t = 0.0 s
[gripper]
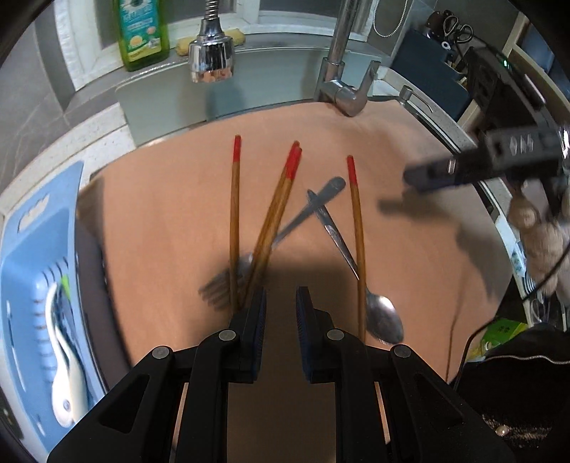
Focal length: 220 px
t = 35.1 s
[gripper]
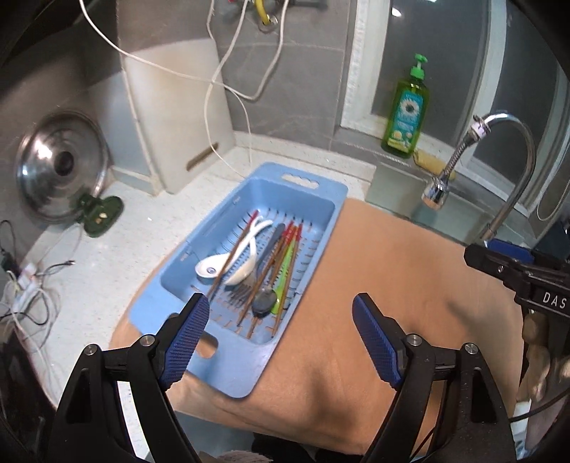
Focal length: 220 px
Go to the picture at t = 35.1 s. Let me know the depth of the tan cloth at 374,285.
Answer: 0.315 metres
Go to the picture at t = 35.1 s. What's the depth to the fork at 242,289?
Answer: 0.320 metres
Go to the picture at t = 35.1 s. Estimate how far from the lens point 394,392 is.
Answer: 0.206 metres
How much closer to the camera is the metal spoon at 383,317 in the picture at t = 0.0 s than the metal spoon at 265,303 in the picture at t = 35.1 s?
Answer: 0.125 metres
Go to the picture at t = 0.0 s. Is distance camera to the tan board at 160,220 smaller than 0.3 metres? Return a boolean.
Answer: True
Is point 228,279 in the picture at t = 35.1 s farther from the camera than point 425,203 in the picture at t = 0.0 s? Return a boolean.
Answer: True
